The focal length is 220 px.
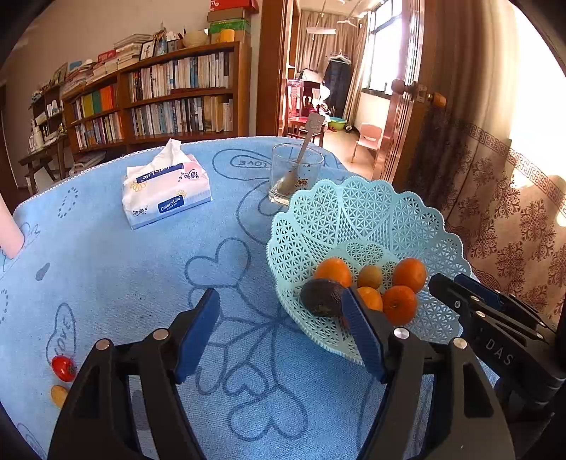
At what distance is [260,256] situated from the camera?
0.24m

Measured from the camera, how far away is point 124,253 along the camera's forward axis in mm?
218

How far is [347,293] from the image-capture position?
0.11 m

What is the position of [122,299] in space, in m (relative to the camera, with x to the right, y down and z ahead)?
(-0.166, 0.069, 0.177)

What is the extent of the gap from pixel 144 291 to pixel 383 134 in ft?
5.44

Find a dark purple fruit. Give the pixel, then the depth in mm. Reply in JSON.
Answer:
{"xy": [320, 296], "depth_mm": 162}

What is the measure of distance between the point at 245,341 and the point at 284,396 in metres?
0.06

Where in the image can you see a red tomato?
(64, 368)

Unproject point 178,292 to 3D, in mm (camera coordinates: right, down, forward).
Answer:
(-102, 59, 194)

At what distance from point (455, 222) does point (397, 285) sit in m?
0.73

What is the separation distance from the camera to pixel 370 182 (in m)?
0.25

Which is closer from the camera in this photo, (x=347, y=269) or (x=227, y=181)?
(x=347, y=269)

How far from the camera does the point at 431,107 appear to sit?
0.65m

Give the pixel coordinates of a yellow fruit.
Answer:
[58, 395]

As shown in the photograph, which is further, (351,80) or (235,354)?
(351,80)

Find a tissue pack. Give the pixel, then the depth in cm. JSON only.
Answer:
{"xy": [165, 191], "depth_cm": 25.3}

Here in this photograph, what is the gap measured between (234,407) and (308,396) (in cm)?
5.9

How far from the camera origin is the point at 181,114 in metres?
1.05

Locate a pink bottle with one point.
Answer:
(7, 230)

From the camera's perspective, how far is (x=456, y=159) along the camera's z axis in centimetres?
63.0

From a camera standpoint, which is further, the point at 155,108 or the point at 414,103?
the point at 155,108

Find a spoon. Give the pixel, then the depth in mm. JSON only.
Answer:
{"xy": [292, 174], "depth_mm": 276}

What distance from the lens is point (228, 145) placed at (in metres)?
0.41
